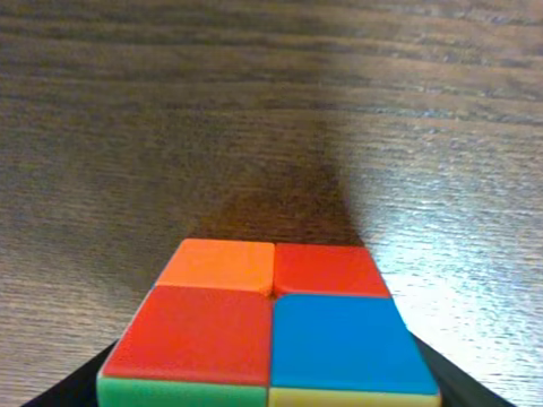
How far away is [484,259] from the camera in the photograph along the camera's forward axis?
98mm

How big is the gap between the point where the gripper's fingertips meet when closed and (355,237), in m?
0.03

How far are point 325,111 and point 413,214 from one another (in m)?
0.04

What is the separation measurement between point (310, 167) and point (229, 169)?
2.0cm

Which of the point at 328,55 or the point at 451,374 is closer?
the point at 451,374

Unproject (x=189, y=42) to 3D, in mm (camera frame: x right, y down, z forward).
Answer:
(-19, -37, 84)

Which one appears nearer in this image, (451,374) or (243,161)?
(451,374)

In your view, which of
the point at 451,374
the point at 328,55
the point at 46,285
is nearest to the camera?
the point at 451,374

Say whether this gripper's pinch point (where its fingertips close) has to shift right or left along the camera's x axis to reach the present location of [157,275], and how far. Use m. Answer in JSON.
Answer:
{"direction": "left", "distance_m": 0.032}

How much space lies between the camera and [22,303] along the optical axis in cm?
10.7

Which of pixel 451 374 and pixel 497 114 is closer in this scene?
pixel 451 374

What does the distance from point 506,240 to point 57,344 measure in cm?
13.3

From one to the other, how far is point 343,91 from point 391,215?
3.4 centimetres

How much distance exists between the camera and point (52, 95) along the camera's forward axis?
89mm

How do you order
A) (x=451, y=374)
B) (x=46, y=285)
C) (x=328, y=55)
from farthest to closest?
(x=46, y=285), (x=328, y=55), (x=451, y=374)

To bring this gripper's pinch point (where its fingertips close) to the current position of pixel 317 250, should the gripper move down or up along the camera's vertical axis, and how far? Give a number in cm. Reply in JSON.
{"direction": "up", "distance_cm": 2.2}

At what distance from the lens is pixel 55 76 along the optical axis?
0.09m

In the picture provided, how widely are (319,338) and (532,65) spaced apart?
0.08 meters

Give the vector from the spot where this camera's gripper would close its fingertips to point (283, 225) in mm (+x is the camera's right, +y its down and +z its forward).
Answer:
(3, -29, 2)

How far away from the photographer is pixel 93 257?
10.2 centimetres

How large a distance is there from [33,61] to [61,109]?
0.47 inches

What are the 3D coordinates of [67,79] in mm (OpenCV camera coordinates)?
(-49, -30, 87)

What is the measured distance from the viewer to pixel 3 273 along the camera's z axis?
104 mm

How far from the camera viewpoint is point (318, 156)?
3.59 inches

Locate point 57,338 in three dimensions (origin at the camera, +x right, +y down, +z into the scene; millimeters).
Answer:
(-65, 41, 111)

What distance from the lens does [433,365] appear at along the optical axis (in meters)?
0.07

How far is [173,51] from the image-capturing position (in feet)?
0.28
